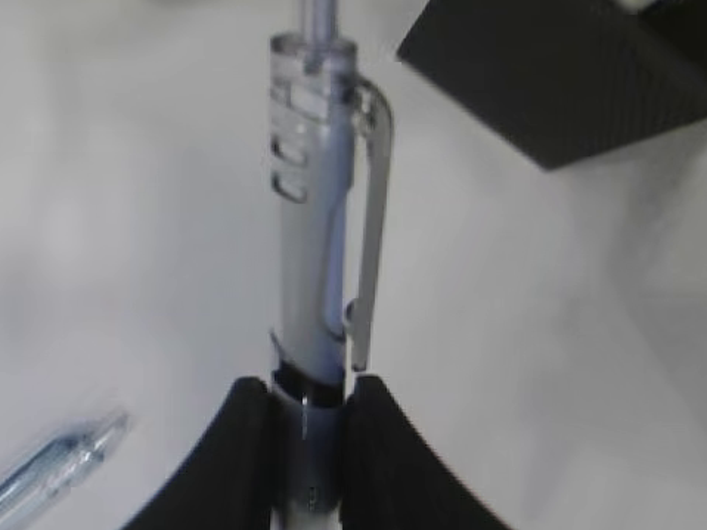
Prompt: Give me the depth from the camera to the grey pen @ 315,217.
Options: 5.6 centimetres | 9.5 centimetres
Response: 9.5 centimetres

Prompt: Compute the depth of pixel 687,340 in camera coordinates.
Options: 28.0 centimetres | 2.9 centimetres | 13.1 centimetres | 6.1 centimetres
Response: 28.0 centimetres

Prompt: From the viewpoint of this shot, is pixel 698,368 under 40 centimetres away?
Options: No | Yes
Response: Yes

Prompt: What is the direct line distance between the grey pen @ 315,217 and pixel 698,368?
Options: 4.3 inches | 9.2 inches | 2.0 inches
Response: 9.2 inches

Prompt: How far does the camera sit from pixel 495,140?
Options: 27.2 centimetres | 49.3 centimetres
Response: 27.2 centimetres

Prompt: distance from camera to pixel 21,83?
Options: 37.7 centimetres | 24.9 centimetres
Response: 24.9 centimetres

